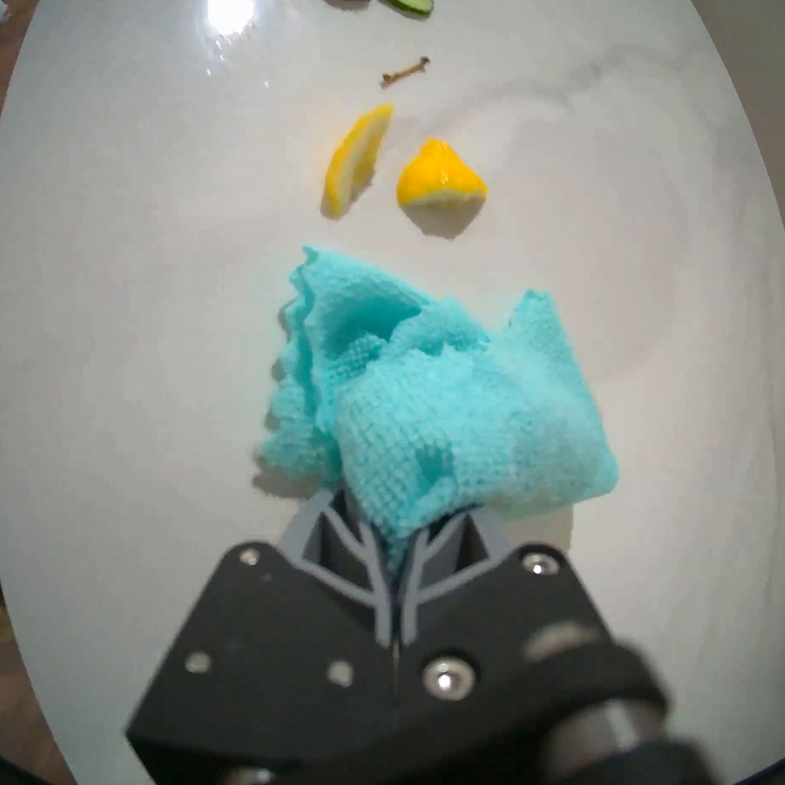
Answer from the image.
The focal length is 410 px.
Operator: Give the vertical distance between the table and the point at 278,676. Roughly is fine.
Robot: 6cm
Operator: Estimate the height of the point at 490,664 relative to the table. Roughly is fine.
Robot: 7cm
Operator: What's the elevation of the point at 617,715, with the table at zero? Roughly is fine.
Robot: 9cm
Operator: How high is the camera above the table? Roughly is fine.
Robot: 11cm
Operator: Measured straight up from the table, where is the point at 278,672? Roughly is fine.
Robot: 6cm
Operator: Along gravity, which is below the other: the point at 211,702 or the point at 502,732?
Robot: The point at 211,702
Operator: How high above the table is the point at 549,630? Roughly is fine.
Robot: 7cm
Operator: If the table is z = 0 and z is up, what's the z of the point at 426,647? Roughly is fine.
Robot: 6cm
